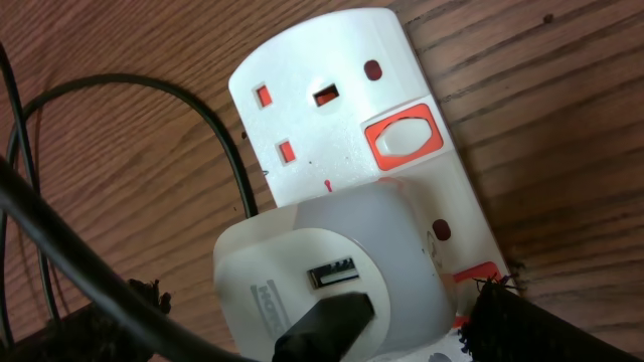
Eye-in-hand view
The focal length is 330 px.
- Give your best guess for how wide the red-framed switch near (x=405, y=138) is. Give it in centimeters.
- 1.5 centimeters
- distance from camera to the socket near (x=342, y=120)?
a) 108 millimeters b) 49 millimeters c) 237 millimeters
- a
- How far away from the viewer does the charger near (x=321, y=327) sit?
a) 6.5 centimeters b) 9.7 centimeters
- a
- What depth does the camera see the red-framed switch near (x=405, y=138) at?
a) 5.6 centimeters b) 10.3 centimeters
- b
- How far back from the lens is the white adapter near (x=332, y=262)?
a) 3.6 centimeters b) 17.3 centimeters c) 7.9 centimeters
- c
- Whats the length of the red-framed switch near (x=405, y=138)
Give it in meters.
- 0.022 meters
